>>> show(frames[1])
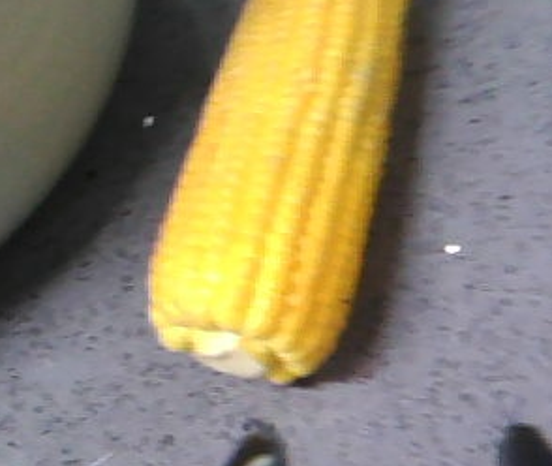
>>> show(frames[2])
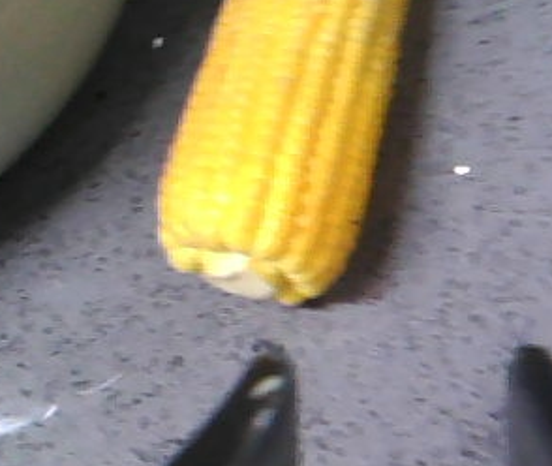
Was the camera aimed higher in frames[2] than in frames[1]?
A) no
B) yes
A
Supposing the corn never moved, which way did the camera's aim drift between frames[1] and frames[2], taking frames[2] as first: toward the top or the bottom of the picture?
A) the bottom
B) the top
B
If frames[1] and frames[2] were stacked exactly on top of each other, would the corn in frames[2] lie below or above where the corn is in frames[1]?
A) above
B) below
A
